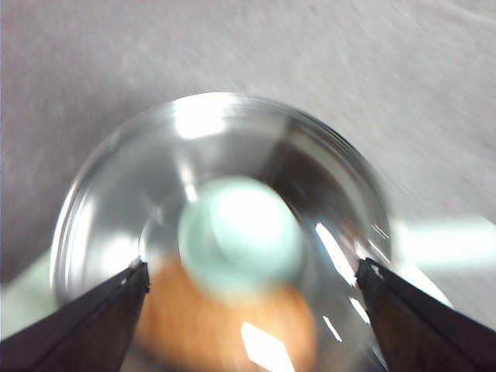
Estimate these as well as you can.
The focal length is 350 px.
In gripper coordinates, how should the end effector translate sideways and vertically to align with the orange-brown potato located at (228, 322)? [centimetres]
Move 1.3 centimetres left and 4.4 centimetres down.

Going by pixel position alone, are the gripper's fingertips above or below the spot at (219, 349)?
In the shot, the gripper's fingertips are above the spot at (219, 349).

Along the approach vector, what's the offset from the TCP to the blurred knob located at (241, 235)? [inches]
Around 0.6 inches to go.

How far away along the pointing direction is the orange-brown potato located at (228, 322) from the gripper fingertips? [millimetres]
Something like 25 millimetres.

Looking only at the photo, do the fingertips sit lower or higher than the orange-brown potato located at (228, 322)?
The fingertips are higher in the photo.

